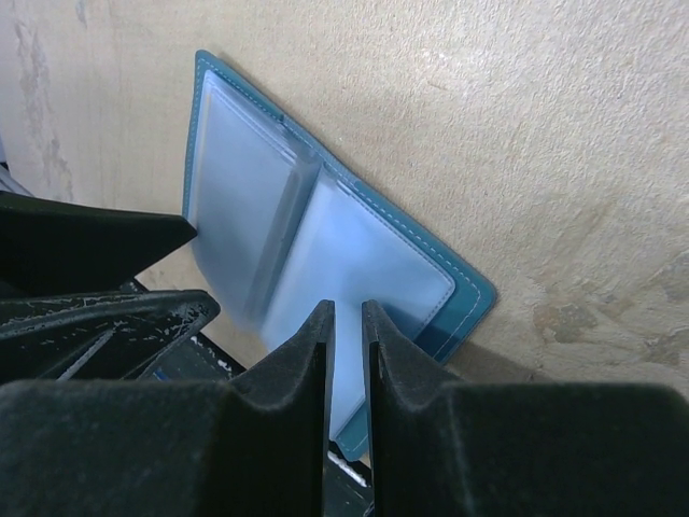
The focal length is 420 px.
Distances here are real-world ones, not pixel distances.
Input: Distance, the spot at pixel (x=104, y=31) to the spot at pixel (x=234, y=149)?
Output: 15.6 cm
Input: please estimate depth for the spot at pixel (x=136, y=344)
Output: 15.3 cm
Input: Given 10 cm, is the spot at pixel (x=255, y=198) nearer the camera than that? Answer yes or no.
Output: no
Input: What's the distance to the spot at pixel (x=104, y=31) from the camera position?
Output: 25.2 cm
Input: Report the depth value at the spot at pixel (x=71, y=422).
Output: 3.2 cm
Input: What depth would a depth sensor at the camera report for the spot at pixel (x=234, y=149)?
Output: 17.6 cm
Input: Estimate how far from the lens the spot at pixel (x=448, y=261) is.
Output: 12.9 cm
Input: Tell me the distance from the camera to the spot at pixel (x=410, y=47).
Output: 12.2 cm
